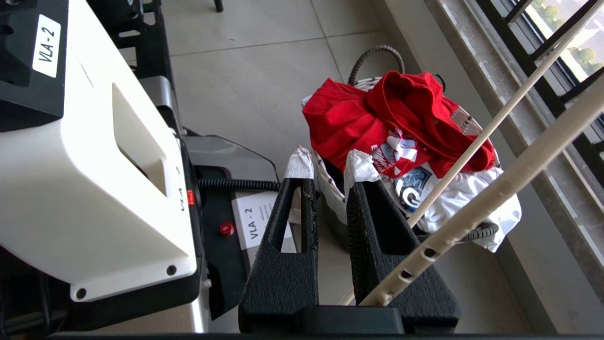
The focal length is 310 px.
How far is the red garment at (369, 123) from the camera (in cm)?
56.4
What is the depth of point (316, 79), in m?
1.093
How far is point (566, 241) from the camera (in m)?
0.657
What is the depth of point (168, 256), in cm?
34.7
